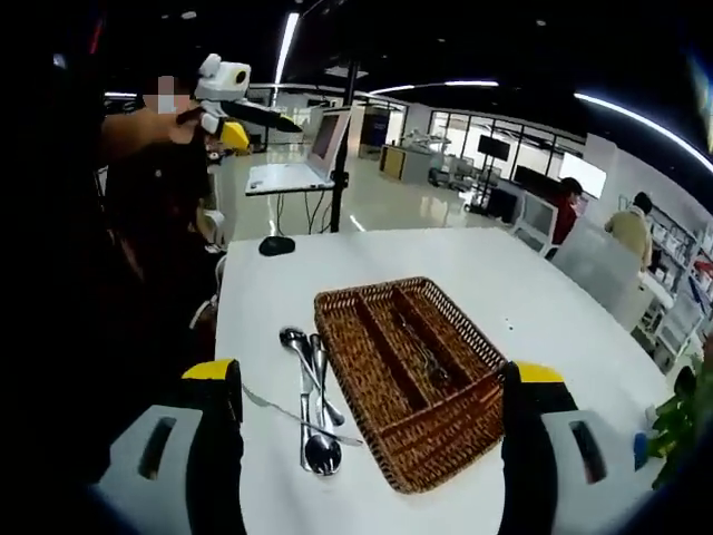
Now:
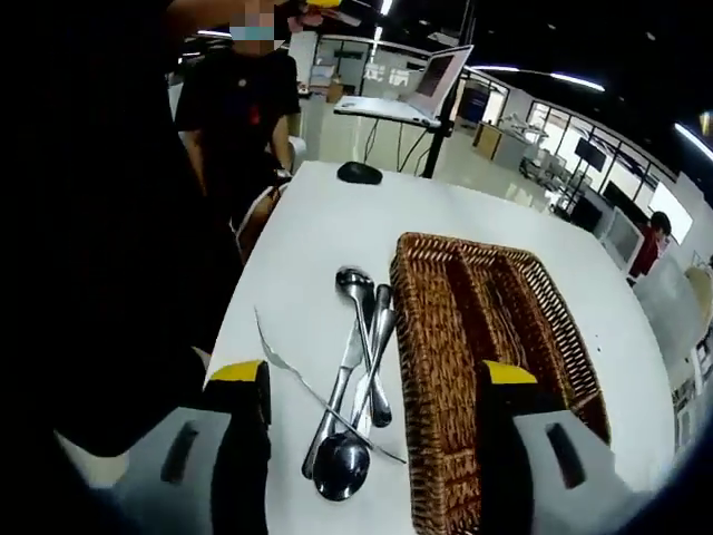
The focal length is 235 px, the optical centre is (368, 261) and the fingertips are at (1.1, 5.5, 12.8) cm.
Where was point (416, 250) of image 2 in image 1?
[329, 303]
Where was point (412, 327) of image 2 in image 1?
[335, 358]
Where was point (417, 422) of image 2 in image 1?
[359, 416]
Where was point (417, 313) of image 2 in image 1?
[336, 348]
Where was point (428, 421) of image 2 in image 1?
[364, 414]
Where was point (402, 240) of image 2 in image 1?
[317, 300]
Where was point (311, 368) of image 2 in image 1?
[283, 400]
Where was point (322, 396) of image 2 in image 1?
[296, 415]
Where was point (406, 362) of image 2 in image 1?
[341, 381]
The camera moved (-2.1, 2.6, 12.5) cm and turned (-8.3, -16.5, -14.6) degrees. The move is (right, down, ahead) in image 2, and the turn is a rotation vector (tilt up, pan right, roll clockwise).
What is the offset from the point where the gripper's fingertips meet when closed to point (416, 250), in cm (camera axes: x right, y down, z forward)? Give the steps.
Same point in image 1: (329, 303)
Lens distortion: too large to triangulate
Estimated depth ~ 31.6 cm
Right of the camera = (x - centre x) * depth / focal length = (416 - 368) * 31.6 / 235 = 6.5 cm
Down from the camera = (y - centre y) * depth / focal length = (250 - 261) * 31.6 / 235 = -1.5 cm
From the fingertips = (right, down, depth) - fingertips = (6.5, -1.5, 31.6) - (1.1, 5.5, 12.8) = (5.4, -7.0, 18.8) cm
Would closing now pinch that exact spot? no
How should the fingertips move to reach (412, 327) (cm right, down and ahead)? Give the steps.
Same point in image 1: (335, 358)
Lens distortion: too large to triangulate
Estimated depth ~ 21.3 cm
Right of the camera ~ 4.2 cm
Down from the camera ~ 6.2 cm
From the fingertips = (right, down, depth) - fingertips = (4.2, 6.2, 21.3) - (1.1, 5.5, 12.8) = (3.1, 0.7, 8.5) cm
Would closing now pinch that exact spot? no
